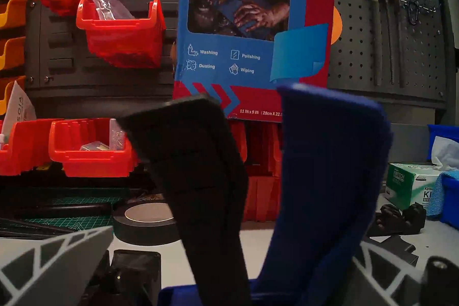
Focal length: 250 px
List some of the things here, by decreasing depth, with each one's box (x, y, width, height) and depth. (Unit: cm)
1. green white wipes box: [385, 164, 57, 46]; 39.3 cm
2. red plastic bin: [49, 118, 90, 59]; 31.8 cm
3. black tape roll: [112, 200, 68, 46]; 31.4 cm

